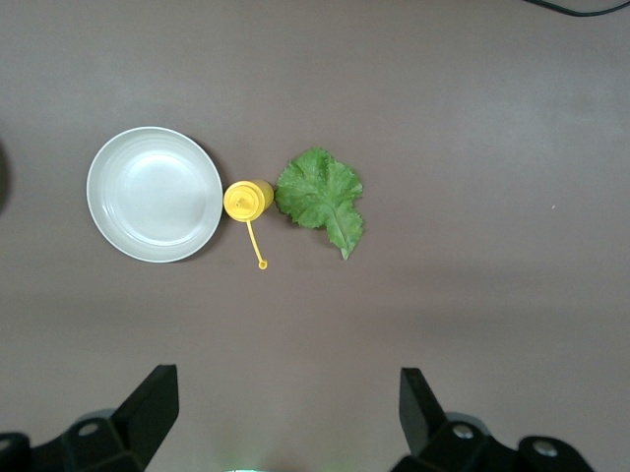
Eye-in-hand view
The lateral offset of the yellow squeeze bottle from the gripper fingertips is 6.4 cm to the left.
Compared with the jaws, the leaf is off to the right.
Only counting the approach direction, the leaf is forward of the fingertip plane by 41.8 cm.
The gripper's remaining advance to be level with the yellow squeeze bottle is 27.6 cm.
